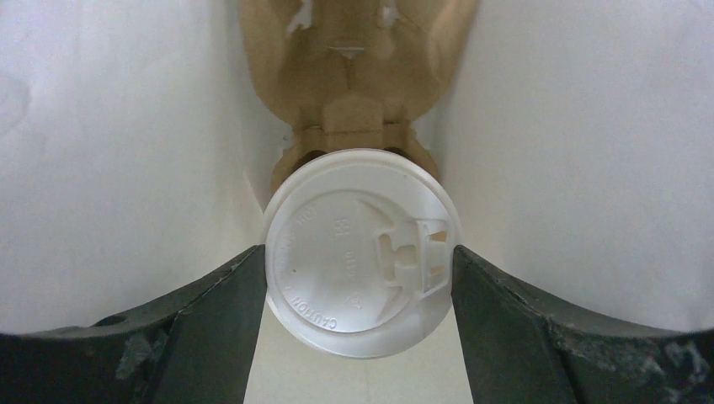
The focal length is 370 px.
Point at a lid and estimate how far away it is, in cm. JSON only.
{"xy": [363, 229], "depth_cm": 14.0}
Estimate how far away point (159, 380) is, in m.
0.07
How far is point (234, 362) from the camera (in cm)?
10.7
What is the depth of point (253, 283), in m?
0.12
